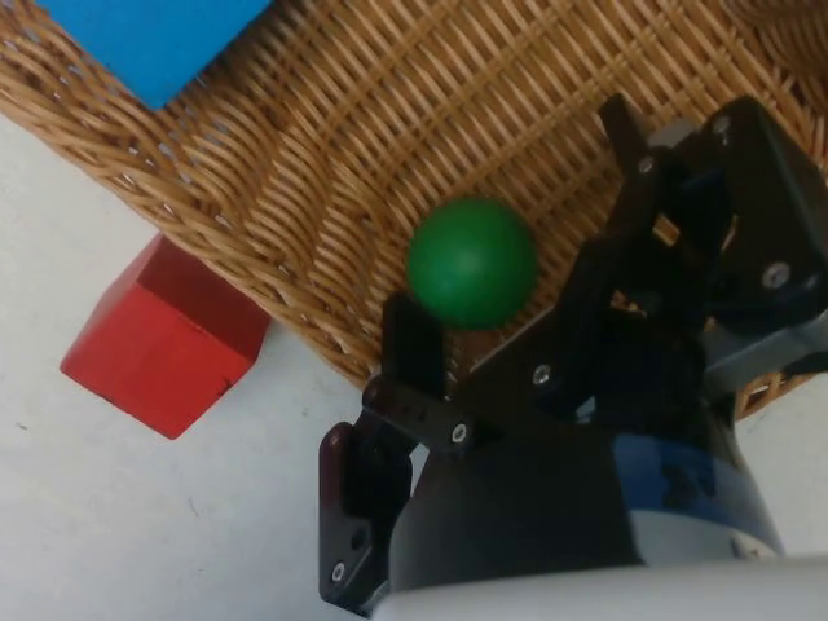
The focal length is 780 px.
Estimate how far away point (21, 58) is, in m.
0.21
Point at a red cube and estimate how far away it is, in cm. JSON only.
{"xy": [171, 335], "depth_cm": 26.4}
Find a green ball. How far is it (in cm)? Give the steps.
Location: (472, 259)
Opposite edges: (472, 198), (472, 329)
Size in pixels = 329 - 198 = 131 px
True size ≈ 4.3 cm
Depth = focal length * true size / size in pixels = 780 * 4.3 / 131 = 25.6 cm
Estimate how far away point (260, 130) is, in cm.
25.4
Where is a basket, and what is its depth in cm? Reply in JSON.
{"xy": [294, 167], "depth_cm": 26.0}
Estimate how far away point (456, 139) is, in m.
0.26
